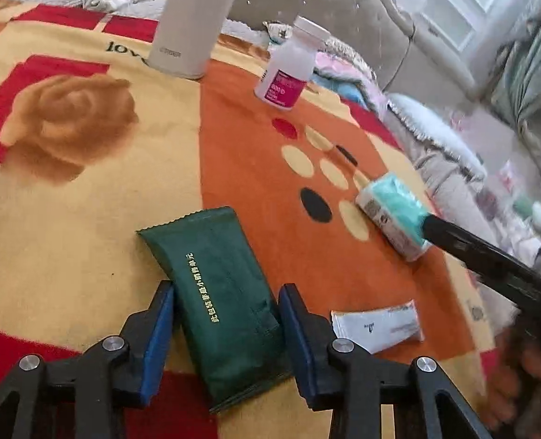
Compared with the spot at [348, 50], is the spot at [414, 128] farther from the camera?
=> yep
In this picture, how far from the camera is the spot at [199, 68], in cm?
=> approximately 26 cm
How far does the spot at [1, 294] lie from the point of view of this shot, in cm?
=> approximately 8 cm
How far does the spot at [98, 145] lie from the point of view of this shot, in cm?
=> approximately 15 cm
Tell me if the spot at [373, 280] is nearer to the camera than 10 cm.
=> nope
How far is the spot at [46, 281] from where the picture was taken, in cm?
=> approximately 9 cm
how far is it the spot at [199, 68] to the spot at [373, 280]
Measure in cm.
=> approximately 25 cm
